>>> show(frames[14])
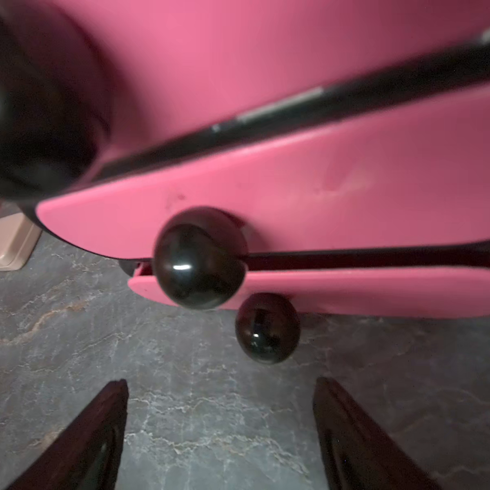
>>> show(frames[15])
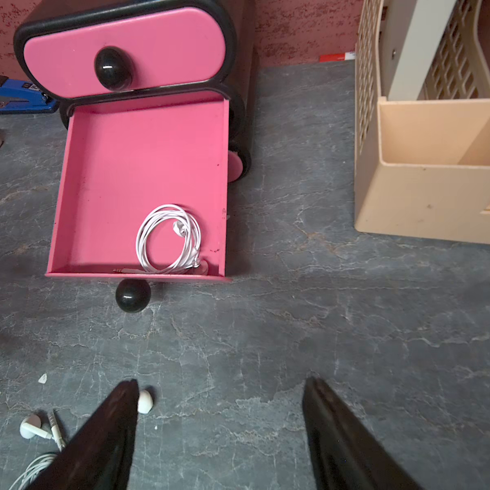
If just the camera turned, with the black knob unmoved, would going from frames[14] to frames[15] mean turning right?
yes
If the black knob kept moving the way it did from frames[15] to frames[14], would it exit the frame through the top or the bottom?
the bottom
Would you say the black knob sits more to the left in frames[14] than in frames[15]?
no
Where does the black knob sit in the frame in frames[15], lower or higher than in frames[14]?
higher
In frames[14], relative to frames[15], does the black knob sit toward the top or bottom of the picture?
bottom
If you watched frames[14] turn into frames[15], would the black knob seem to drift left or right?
left
